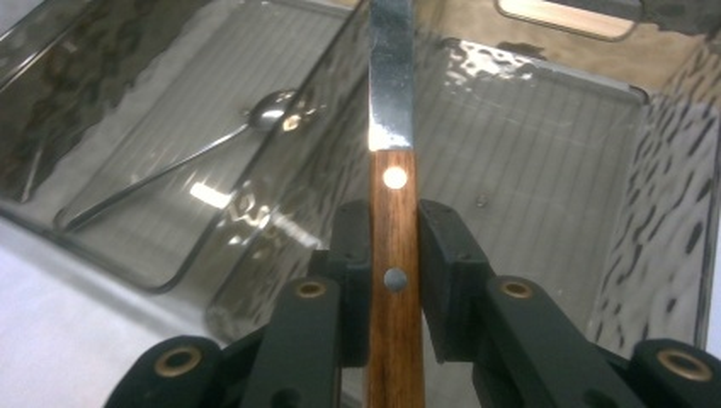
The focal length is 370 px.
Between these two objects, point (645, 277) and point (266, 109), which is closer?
point (645, 277)

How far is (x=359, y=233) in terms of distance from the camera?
0.081m

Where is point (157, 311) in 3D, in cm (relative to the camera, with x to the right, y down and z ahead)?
(-11.7, 6.2, 21.2)

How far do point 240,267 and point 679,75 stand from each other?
266 mm

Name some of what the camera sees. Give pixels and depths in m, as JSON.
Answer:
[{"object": "knife", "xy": [391, 179], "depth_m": 0.089}]

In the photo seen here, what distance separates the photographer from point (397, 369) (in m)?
0.077

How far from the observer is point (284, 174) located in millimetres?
156

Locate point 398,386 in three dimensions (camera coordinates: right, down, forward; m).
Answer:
(0.008, 0.038, 0.077)

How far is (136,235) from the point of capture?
232mm

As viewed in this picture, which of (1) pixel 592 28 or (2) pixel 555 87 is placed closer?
(1) pixel 592 28

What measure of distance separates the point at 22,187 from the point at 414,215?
0.287 metres

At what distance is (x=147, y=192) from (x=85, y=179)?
4.9 cm

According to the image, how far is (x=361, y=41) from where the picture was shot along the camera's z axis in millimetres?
189

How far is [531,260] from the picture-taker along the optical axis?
208 millimetres

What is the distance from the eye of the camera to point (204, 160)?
0.253 m

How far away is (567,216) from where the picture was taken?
218mm

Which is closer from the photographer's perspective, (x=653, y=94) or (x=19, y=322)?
(x=19, y=322)

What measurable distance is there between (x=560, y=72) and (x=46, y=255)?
0.368 meters
